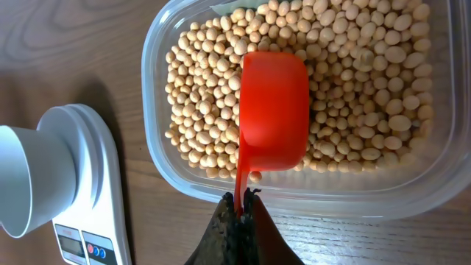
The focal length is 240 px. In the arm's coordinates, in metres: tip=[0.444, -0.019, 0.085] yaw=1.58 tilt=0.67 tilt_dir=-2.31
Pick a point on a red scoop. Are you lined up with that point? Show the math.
Red scoop: pixel (274, 110)
Going straight down, the gripper lands at: (296, 179)
Gap right in the picture ≈ 0.010 m (measured parallel to the ground, though from here the point appears left of the landing spot)
Gap up in the picture ≈ 0.044 m
Picture right, in the arm's axes = (cos(yaw), sin(yaw)) = (cos(1.58), sin(1.58)) = (-0.009, 1.000)
Picture up, in the arm's axes = (-sin(yaw), cos(yaw)) = (-1.000, -0.009)
Move = gap right × picture right + gap up × picture up = 0.010 × (-0.009, 1.000) + 0.044 × (-1.000, -0.009) = (-0.044, 0.010) m
New position = tip + move = (0.444, -0.019) + (-0.044, 0.010) = (0.400, -0.009) m
Length of the move = √((-0.044)² + 0.010²) = 0.045 m
Lined up (within 0.02 m)? 0.045 ≥ 0.02, so no
